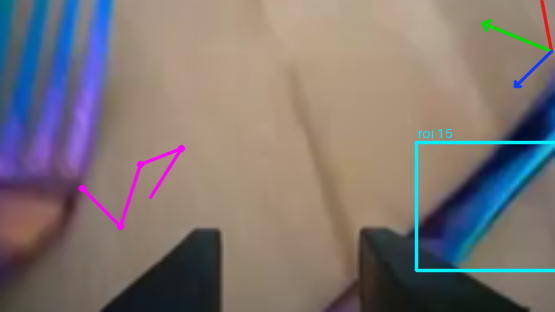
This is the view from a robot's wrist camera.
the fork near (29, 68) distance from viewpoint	146 millimetres
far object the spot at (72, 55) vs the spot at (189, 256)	The spot at (72, 55)
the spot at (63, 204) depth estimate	132 millimetres
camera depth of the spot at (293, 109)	157 millimetres
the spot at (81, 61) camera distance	151 millimetres
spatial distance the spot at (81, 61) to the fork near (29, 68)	11 millimetres
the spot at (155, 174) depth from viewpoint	141 millimetres
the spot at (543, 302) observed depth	145 millimetres
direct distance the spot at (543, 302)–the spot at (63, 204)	97 millimetres
